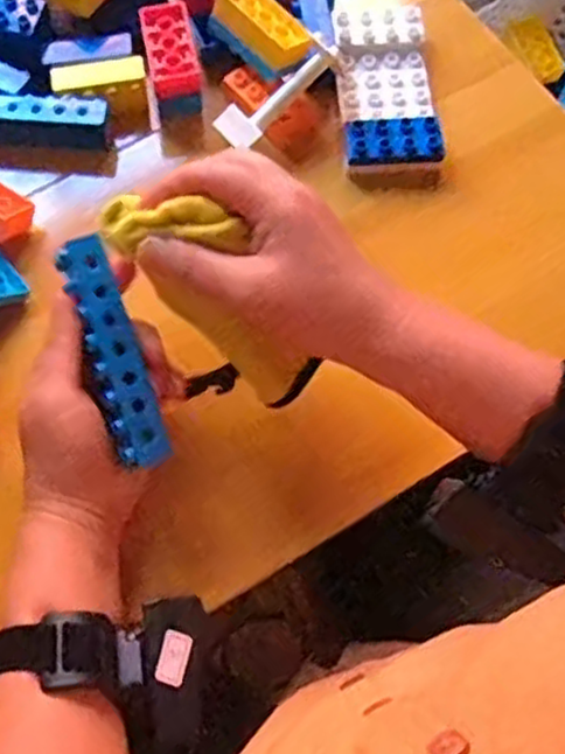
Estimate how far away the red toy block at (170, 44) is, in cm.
58.0
